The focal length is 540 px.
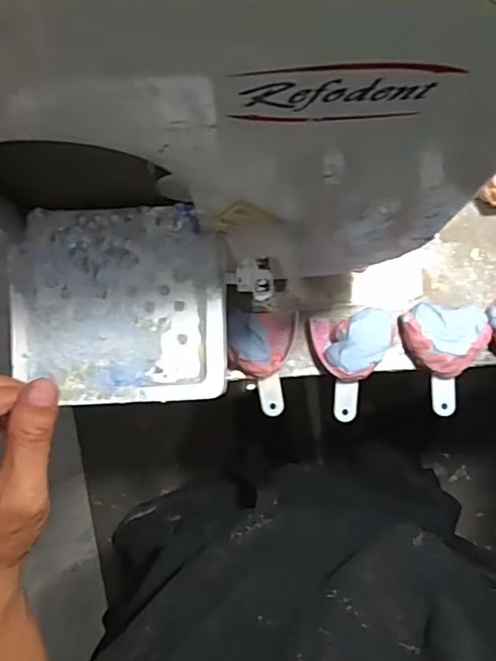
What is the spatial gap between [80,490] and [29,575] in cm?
23.6

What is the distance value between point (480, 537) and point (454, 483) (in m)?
0.16

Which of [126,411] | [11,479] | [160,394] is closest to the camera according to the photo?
[11,479]

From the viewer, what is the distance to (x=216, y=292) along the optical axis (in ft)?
1.09

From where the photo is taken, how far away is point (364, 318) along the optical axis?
471mm

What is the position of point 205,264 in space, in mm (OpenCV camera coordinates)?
(-26, -40, 332)

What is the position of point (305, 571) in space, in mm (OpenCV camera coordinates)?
(37, 155, 341)

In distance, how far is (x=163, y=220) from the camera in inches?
13.31

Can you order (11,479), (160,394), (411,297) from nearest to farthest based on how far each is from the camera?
(11,479), (160,394), (411,297)

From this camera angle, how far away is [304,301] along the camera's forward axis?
0.52m

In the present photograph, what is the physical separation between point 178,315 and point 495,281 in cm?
31.8

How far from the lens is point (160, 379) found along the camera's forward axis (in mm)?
328

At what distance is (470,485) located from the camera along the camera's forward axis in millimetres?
1344

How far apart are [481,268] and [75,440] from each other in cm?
116.8

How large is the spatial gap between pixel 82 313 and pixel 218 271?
0.284ft

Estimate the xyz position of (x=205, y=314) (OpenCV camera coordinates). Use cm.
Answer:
(-2.6, -1.0, 33.0)

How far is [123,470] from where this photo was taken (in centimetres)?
134.4

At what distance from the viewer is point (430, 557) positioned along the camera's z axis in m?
0.40

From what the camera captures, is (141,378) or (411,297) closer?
(141,378)

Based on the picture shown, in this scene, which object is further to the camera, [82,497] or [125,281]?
[82,497]

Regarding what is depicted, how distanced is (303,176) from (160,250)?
11.5cm

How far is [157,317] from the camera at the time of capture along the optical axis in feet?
1.09
